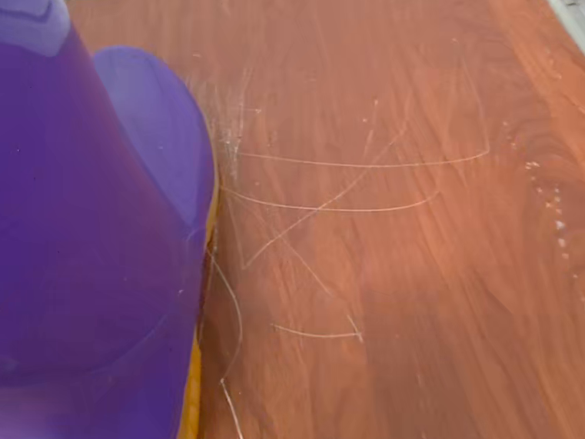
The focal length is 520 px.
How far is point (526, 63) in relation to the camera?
0.335 meters

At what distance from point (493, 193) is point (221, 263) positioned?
0.496ft

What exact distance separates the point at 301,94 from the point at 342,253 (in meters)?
0.117

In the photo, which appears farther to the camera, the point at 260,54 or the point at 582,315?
the point at 260,54

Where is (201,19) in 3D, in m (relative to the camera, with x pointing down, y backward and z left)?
(-0.136, -0.388, 0.065)

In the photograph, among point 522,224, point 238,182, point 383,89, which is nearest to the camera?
point 522,224

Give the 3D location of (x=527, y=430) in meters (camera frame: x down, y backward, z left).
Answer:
(0.083, -0.208, -0.099)

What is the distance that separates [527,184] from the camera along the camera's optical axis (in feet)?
0.916

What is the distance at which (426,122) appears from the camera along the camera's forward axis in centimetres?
31.3

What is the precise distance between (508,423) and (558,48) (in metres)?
0.249

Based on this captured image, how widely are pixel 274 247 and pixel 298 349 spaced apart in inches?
2.17

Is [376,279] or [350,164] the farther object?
[350,164]

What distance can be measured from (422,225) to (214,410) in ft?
0.439

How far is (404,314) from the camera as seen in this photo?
243mm

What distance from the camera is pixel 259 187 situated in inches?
11.62

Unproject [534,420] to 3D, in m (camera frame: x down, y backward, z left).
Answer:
(0.079, -0.210, -0.103)

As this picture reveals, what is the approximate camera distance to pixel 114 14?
40.0cm

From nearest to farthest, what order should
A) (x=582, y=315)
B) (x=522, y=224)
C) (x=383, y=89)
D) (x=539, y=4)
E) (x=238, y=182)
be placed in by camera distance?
1. (x=582, y=315)
2. (x=522, y=224)
3. (x=238, y=182)
4. (x=383, y=89)
5. (x=539, y=4)

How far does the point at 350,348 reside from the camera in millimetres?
237

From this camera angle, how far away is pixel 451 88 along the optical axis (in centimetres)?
32.8

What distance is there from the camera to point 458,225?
0.882 ft

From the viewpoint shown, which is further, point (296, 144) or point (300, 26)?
point (300, 26)

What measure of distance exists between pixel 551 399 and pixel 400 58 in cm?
22.4
